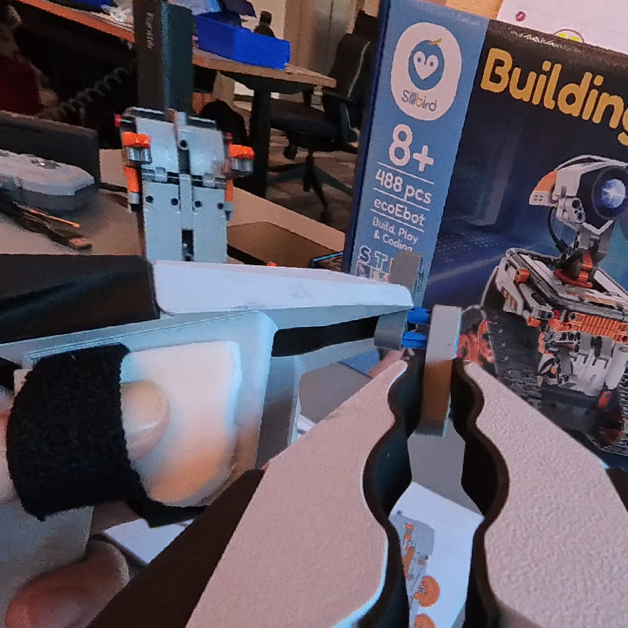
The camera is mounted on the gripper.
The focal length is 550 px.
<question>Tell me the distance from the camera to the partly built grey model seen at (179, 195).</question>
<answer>451 mm</answer>
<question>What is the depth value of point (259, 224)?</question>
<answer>666 mm</answer>
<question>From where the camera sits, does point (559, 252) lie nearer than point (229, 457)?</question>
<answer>no</answer>
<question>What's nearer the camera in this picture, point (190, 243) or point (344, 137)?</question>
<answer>point (190, 243)</answer>
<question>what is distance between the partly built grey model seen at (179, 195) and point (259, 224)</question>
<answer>219 mm</answer>
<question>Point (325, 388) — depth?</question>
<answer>373 mm</answer>
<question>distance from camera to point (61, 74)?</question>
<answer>3125 mm</answer>
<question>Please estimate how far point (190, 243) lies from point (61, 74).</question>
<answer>3013 mm</answer>
